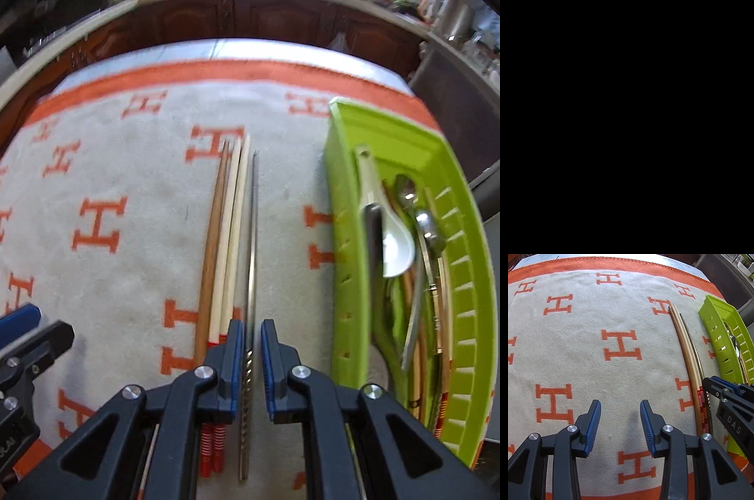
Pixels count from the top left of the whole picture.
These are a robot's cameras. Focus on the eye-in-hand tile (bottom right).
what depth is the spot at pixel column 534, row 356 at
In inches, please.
5.3 in, roughly.
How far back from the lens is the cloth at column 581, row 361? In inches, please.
Somewhere near 5.9 in.
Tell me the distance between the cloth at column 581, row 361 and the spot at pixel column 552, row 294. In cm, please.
~14.0 cm
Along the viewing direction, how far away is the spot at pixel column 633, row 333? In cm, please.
Maybe 17.6 cm.
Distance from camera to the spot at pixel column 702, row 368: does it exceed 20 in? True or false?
false
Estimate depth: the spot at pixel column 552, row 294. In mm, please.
Approximately 164 mm.
